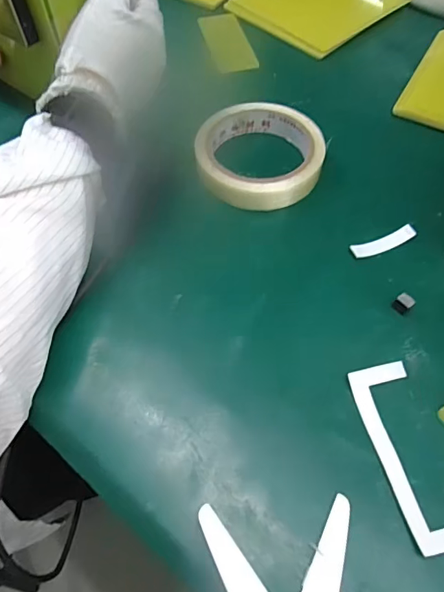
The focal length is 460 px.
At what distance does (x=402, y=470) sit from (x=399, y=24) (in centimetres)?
44.4

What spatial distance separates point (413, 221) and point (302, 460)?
19.4 cm

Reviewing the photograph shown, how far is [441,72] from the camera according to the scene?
400 millimetres

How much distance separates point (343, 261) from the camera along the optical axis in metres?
0.316

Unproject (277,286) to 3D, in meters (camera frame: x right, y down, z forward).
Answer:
(0.037, -0.006, 0.307)

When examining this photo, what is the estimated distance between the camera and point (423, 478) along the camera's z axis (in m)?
0.243

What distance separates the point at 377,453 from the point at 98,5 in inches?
13.27

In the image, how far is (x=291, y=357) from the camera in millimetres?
281

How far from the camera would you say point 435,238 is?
32.6 centimetres

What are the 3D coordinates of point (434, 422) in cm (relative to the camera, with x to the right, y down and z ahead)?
(12.1, 7.2, 25.8)

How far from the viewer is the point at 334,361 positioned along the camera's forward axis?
0.910 ft

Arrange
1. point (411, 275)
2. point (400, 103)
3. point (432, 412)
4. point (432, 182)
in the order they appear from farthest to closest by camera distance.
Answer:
point (400, 103)
point (432, 182)
point (411, 275)
point (432, 412)

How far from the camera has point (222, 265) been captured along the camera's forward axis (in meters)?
0.318

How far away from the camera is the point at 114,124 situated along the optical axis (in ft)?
1.047

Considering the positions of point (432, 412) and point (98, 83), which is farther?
point (98, 83)

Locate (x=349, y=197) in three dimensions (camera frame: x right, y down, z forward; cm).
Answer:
(9.8, -7.6, 34.9)

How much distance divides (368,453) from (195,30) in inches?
16.99

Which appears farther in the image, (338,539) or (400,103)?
(400,103)

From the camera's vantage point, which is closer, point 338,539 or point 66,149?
point 338,539

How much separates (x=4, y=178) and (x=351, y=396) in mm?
237

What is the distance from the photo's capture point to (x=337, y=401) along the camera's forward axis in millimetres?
266

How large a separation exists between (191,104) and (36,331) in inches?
10.03

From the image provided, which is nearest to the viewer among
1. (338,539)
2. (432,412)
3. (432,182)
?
(338,539)
